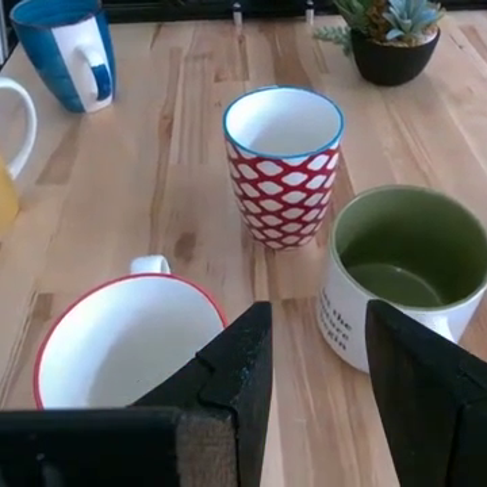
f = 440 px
Question: Copying the photo's arrangement of the olive green mug near (410, 248) and the red-rimmed mug near (127, 336) onto a shelf, which side would the olive green mug near (410, 248) occupy, right or left?
Answer: right

Question: Which side of the red-patterned mug near (283, 122), left or right from the camera's view, can a gripper come in from sideways with no risk of bumping the olive green mug near (410, 248)?
Answer: left

Question: If a robot correctly reported which side of the red-rimmed mug near (127, 336) the red-patterned mug near (283, 122) is on, what did it report, right or left?
Answer: right

